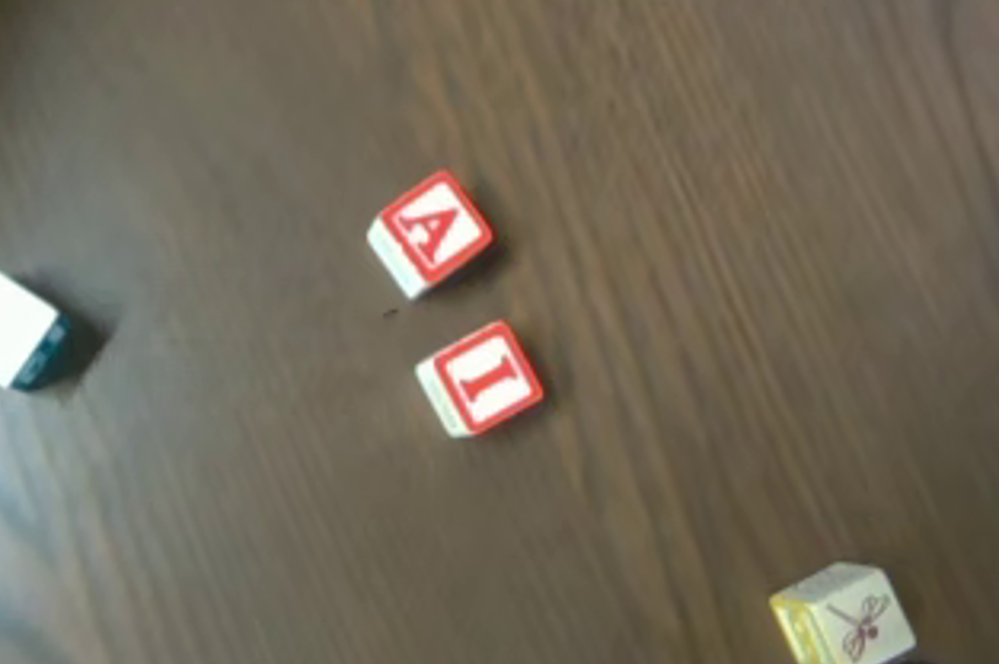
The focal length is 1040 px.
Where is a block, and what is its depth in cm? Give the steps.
Pixel: (844, 620)
Edge pixels: (793, 646), (896, 595)
Apparent span = sqrt((896 - 793)**2 + (646 - 595)**2) = 115 px
Real span ~ 3.9 cm
Depth = focal length * real span / apparent span = 1040 * 3.9 / 115 = 35.3 cm
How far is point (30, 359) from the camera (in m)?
0.338
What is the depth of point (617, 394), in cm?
38.6
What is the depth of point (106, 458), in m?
0.362
